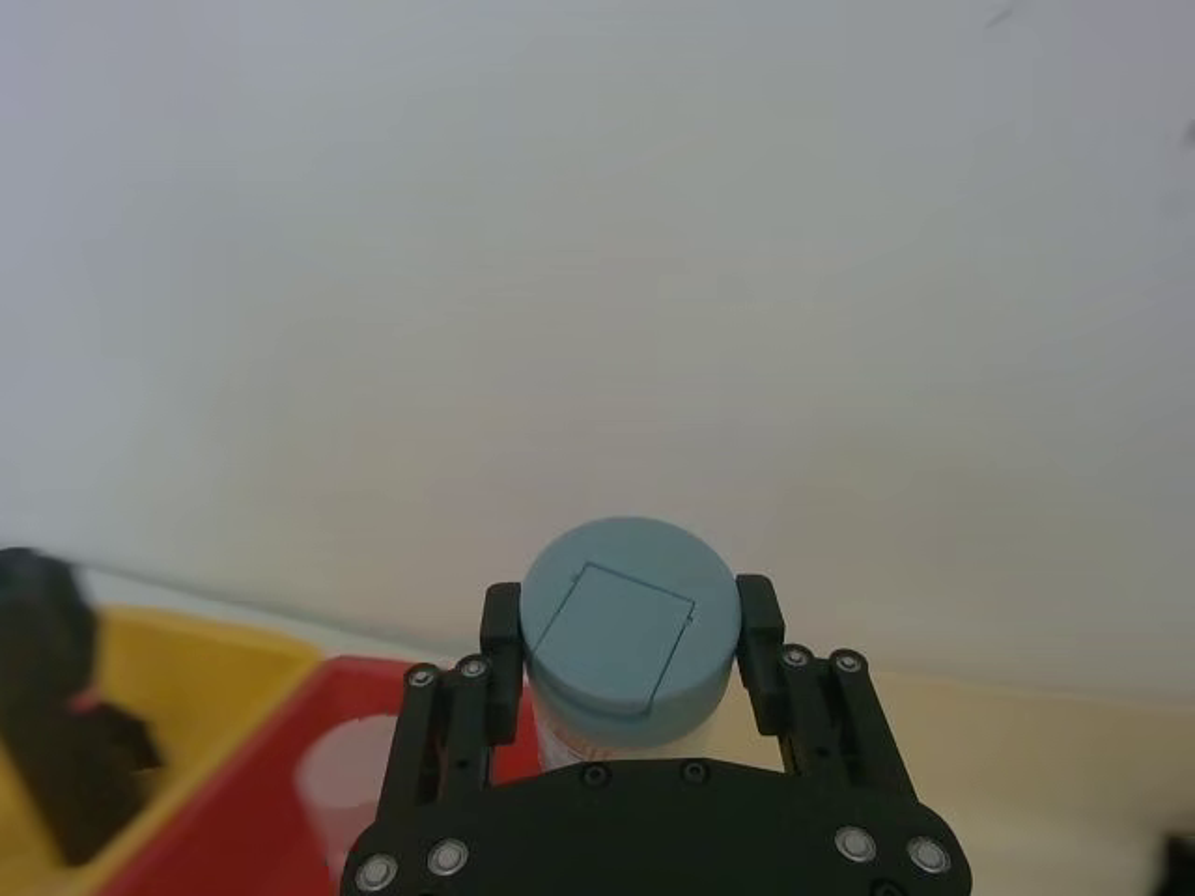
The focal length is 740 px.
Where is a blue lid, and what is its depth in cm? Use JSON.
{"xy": [626, 644], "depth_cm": 15.2}
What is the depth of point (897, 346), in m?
0.312
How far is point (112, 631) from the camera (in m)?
0.418
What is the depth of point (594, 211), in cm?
32.4
